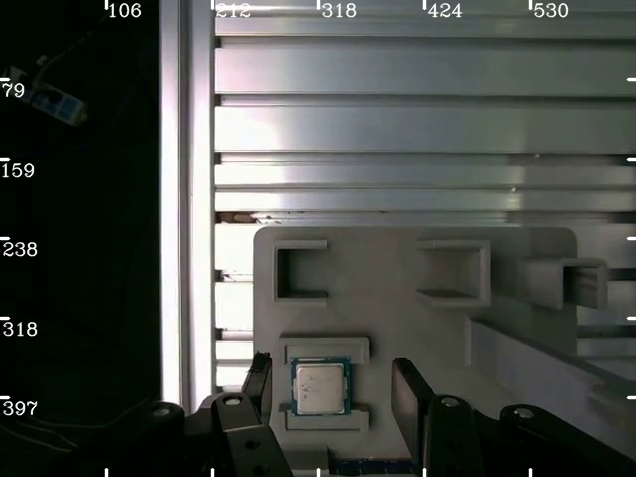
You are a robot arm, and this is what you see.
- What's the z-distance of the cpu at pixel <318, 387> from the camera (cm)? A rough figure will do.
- 25 cm
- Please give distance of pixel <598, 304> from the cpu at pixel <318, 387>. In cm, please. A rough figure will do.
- 17 cm
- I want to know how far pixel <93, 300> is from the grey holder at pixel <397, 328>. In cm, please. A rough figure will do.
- 107 cm
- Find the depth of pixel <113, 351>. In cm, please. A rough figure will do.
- 109 cm
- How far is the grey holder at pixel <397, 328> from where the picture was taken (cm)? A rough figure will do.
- 26 cm
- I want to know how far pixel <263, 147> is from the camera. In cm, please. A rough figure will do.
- 27 cm
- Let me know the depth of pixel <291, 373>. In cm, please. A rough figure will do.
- 25 cm
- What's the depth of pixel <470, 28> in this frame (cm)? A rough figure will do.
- 27 cm
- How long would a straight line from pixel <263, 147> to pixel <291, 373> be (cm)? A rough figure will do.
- 15 cm
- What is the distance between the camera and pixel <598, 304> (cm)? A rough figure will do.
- 23 cm
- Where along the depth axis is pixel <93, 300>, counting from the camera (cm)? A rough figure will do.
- 109 cm
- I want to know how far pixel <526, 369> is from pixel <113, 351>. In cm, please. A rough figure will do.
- 114 cm
